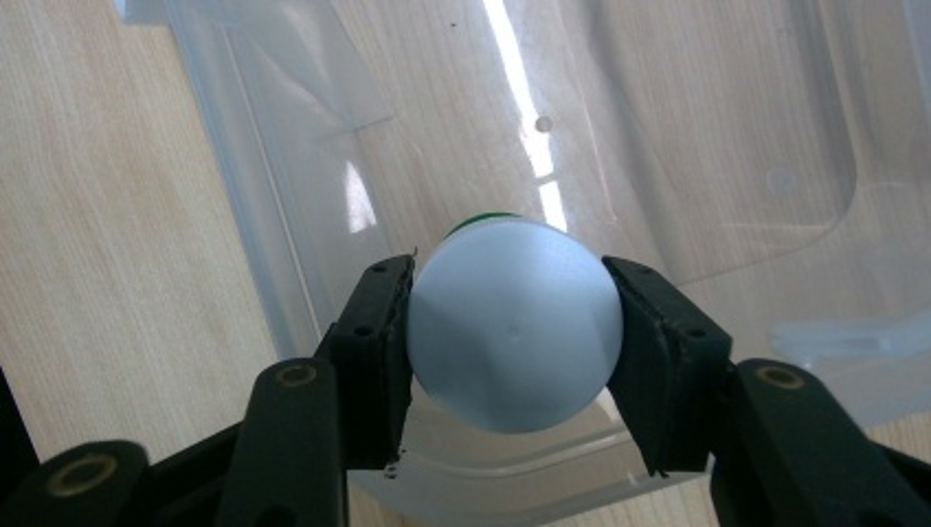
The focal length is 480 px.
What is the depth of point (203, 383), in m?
0.18
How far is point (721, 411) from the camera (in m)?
0.07
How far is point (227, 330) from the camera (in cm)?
18.0
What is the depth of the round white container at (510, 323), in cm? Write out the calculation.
Physical span ≈ 3.9 cm
Edges: (417, 277), (611, 374)
Span in pixels = √((611 - 417)² + (374 - 277)²) = 217 px
Depth = focal length × physical span / span in pixels = 480 × 3.9 / 217 = 8.6 cm
